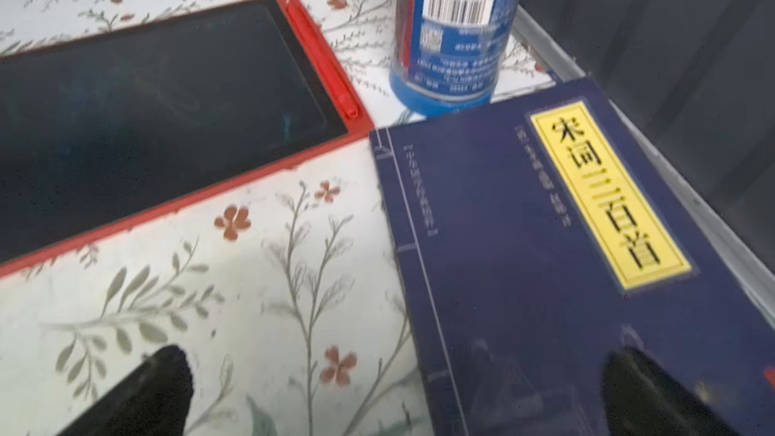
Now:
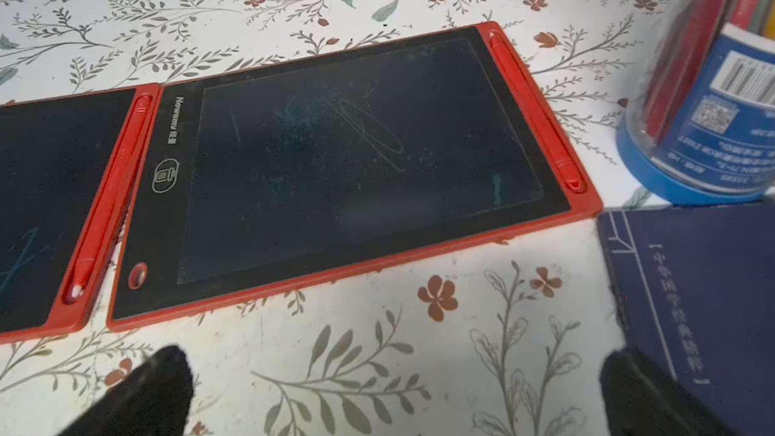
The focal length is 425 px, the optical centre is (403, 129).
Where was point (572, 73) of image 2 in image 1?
[358, 28]
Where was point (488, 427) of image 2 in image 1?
[275, 308]
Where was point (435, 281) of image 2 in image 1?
[231, 210]
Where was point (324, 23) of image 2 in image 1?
[117, 1]
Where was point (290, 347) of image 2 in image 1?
[83, 294]
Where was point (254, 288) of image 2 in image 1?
[39, 251]
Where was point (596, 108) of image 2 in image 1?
[375, 54]
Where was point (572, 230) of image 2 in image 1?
[350, 149]
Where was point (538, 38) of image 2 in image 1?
[330, 3]
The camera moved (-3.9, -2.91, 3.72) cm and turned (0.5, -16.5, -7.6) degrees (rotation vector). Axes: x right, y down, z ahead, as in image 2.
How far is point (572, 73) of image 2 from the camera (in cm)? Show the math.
Same point in image 1: (358, 28)
Lens distortion: small, but non-square pixels can throw off triangulation
Estimated depth ≈ 25.3 cm
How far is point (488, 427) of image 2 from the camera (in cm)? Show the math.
Same point in image 1: (275, 308)
Lens distortion: small, but non-square pixels can throw off triangulation
Estimated depth ≈ 14.5 cm
